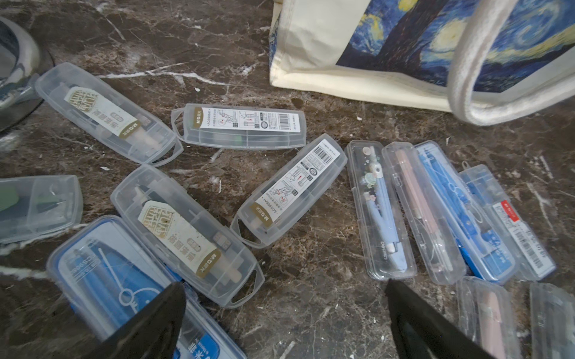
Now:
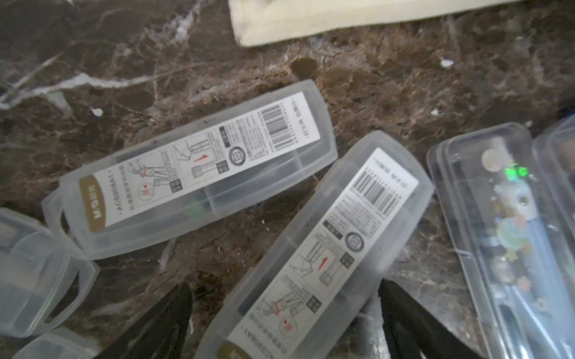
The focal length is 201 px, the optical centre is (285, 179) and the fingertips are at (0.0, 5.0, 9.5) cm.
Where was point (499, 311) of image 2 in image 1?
[362, 207]
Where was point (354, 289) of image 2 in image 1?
[312, 191]
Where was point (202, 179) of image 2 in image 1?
[247, 127]
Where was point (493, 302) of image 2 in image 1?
[360, 203]
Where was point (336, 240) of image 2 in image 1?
[305, 170]
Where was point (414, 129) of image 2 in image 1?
[341, 138]
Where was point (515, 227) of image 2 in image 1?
[372, 176]
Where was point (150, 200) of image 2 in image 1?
[222, 126]
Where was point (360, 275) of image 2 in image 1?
[315, 185]
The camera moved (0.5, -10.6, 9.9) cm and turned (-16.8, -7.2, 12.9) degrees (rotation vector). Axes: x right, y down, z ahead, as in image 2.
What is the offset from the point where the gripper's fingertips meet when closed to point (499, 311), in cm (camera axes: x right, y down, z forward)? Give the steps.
Match in image 1: (362, 207)
Lens distortion: small
Without the rotation = (362, 207) rotated by (16.8, 7.2, -12.9) degrees = (392, 126)
Shift in y = 126 - 311 = -185 px
Pixels from centre = 126 - 179 = -53 px
Depth = (focal length * move down - pixels from centre * move ahead) / shift = (201 * (-10.6) - (-53) * 9.9) / (-185) = (-2130.6 - (-524.7)) / (-185) = -1605.9 / (-185) = 8.7 cm
Right of the camera: about 9.4 cm
Down from the camera: about 5.4 cm
From the fingertips = (right, down, depth) - fingertips = (9.4, 5.4, 8.7) - (0.0, 5.0, 9.5) = (9.4, 0.4, -0.8) cm
Between the fingers? no
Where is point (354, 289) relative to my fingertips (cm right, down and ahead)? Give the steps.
Match in image 1: (312, 191)
Lens distortion: small
Without the rotation = (312, 191) rotated by (16.8, 7.2, -12.9) degrees = (335, 121)
Shift in y = 121 - 289 = -168 px
Pixels from centre = 121 - 179 = -58 px
Depth = (focal length * move down - pixels from centre * move ahead) / shift = (201 * (-10.6) - (-58) * 9.9) / (-168) = (-2130.6 - (-574.2)) / (-168) = -1556.4 / (-168) = 9.3 cm
Right of the camera: about 3.2 cm
Down from the camera: about 4.8 cm
From the fingertips = (right, down, depth) - fingertips = (3.2, 4.8, 9.3) - (0.0, 5.0, 9.5) = (3.2, -0.2, -0.2) cm
Between the fingers? maybe
